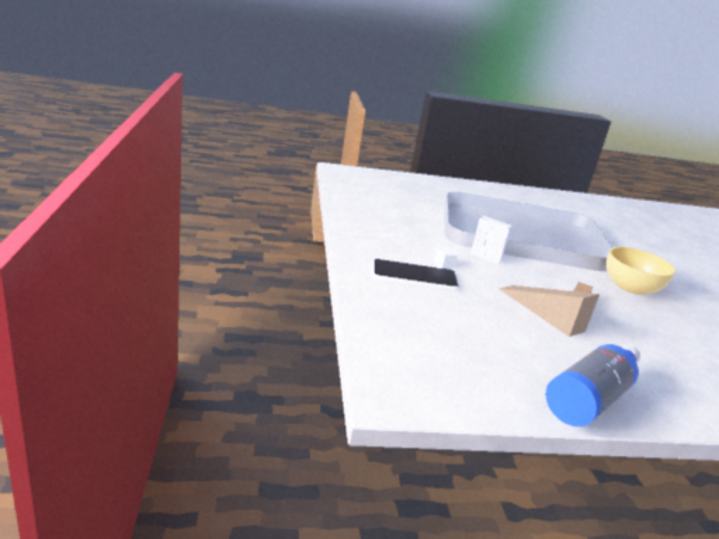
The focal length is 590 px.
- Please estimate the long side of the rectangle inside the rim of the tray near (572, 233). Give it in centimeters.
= 35.2
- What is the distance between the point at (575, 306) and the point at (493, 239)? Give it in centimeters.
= 26.4
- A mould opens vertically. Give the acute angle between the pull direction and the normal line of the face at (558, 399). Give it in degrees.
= 90
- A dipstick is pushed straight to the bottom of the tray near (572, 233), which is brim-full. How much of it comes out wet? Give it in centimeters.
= 2.9
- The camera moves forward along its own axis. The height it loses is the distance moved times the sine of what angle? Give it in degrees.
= 27
